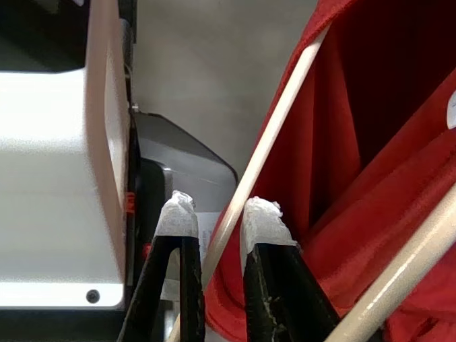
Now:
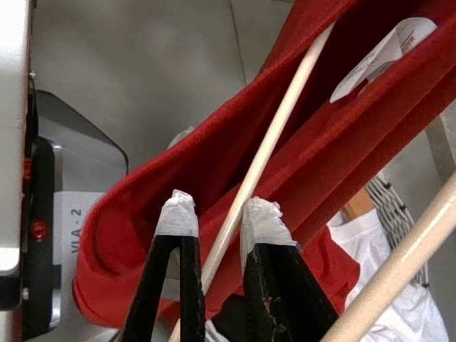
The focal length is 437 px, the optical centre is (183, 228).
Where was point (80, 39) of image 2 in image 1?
[190, 54]
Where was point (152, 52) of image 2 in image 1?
[263, 56]
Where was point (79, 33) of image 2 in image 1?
[189, 48]
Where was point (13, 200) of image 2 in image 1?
[107, 248]
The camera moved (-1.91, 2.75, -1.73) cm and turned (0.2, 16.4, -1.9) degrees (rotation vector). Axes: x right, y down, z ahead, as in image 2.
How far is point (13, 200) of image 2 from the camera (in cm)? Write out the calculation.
Match in image 1: (107, 248)
Lens distortion: small
Corrected for the turn = (107, 248) rotated by (-0.2, -16.4, 1.9) degrees = (-33, 247)
Shift in y = 247 - 200 = 47 px
Pixels from centre = 247 - 228 = 19 px
Depth = (focal length · move down - pixels from centre · move ahead) / shift = (437 · 2.75 - 19 · (-1.73)) / 47 = (1201.75 - (-32.87)) / 47 = 1234.62 / 47 = 26.3 cm
